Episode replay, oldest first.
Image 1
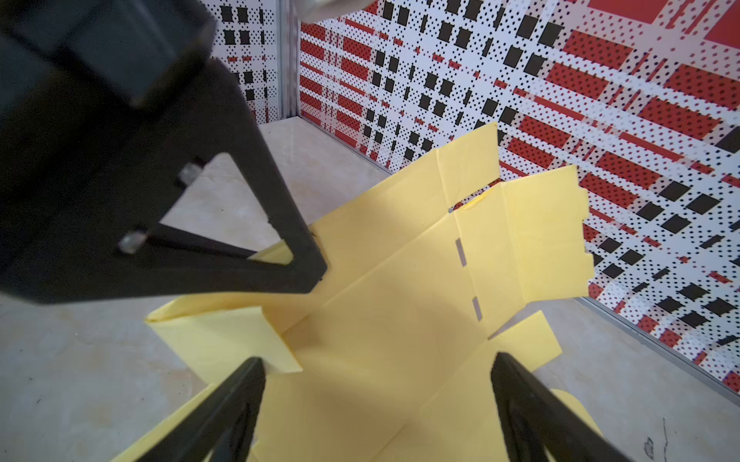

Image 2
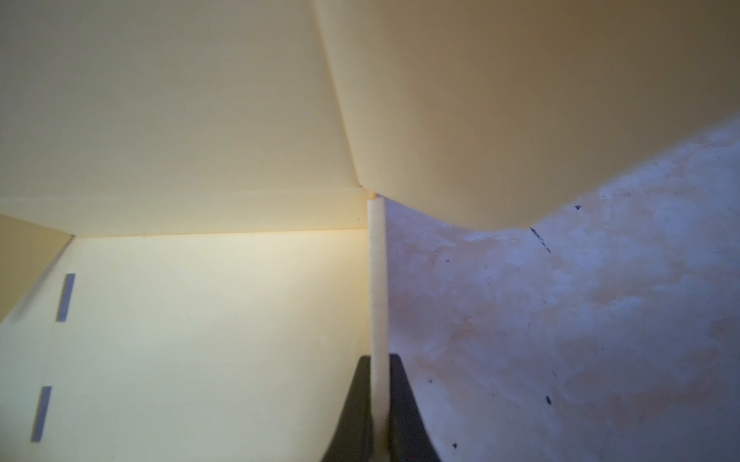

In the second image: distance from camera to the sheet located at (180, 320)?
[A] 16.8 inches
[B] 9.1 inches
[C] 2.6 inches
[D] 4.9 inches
D
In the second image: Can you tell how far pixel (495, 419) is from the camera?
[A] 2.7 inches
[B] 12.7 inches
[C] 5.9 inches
C
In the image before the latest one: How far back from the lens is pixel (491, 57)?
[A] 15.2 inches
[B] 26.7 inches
A
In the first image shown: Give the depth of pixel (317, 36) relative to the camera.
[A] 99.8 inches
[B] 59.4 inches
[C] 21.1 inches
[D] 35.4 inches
C
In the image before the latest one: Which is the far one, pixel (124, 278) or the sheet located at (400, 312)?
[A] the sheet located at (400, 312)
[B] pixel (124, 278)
A
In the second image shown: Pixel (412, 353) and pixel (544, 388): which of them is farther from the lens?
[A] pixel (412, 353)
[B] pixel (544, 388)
A
